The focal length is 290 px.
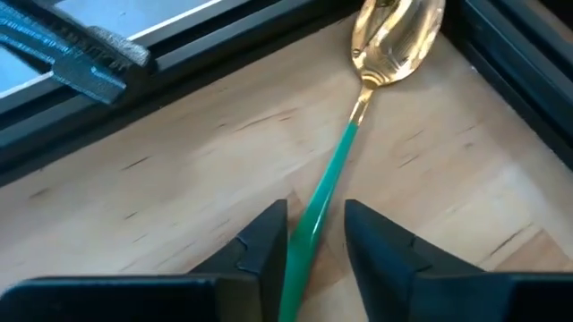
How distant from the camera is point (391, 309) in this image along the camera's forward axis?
0.222 ft

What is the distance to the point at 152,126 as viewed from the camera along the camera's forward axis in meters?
0.12

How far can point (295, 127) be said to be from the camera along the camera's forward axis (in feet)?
0.40

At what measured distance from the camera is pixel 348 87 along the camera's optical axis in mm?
126

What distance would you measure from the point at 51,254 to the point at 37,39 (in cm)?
7.7

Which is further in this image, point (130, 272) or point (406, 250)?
point (130, 272)

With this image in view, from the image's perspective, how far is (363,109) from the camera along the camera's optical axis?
12.1 cm

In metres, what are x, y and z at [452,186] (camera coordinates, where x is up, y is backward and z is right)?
(-0.009, -0.113, 0.063)

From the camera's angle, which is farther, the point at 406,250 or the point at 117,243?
the point at 117,243

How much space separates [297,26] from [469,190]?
101 mm

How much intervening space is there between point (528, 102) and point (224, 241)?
0.439ft

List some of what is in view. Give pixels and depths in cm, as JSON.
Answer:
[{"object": "spoon", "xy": [372, 66], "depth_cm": 12.3}]

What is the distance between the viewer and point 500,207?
110 millimetres

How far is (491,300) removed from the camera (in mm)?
39

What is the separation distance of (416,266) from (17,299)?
6.4 centimetres

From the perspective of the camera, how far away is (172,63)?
111 millimetres

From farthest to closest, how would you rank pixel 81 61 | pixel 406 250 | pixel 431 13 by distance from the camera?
pixel 431 13 > pixel 81 61 > pixel 406 250

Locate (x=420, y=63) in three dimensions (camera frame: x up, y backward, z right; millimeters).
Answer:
(42, -121, 54)
